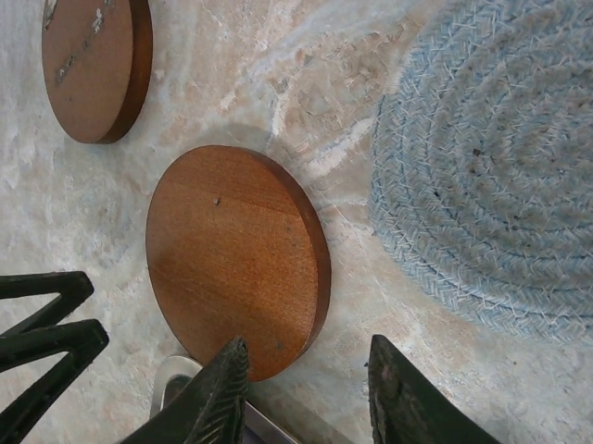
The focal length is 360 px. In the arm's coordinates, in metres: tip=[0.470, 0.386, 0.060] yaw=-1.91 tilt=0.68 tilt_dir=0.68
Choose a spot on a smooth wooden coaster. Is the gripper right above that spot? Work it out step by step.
Smooth wooden coaster: at (237, 253)
Going straight down, the gripper lands at: (381, 303)
Gap right in the picture ~ -0.061 m
Gap up in the picture ~ 0.013 m
Picture right, in the arm's axes = (cos(yaw), sin(yaw)) = (cos(-1.91), sin(-1.91)) = (-0.333, -0.943)
Picture up, in the arm's axes = (-sin(yaw), cos(yaw)) = (0.943, -0.333)
Move = gap right * picture right + gap up * picture up = -0.061 * (-0.333, -0.943) + 0.013 * (0.943, -0.333) = (0.033, 0.053) m
Target = tip + move = (0.470, 0.386) + (0.033, 0.053) = (0.503, 0.439) m
Distance to move = sqrt(0.033**2 + 0.053**2) = 0.062 m
Lined up (within 0.02 m)? 0.062 >= 0.02, so no
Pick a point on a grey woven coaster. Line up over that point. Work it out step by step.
Grey woven coaster: at (483, 191)
Going straight down, the gripper lands at: (381, 303)
Gap right in the picture ~ 0.034 m
Gap up in the picture ~ 0.042 m
Picture right, in the arm's axes = (cos(yaw), sin(yaw)) = (cos(-1.91), sin(-1.91)) = (-0.333, -0.943)
Picture up, in the arm's axes = (-sin(yaw), cos(yaw)) = (0.943, -0.333)
Move = gap right * picture right + gap up * picture up = 0.034 * (-0.333, -0.943) + 0.042 * (0.943, -0.333) = (0.028, -0.046) m
Target = tip + move = (0.470, 0.386) + (0.028, -0.046) = (0.498, 0.340) m
Distance to move = sqrt(0.028**2 + (-0.046)**2) = 0.054 m
Lined up before the move (within 0.02 m)? 0.054 >= 0.02, so no
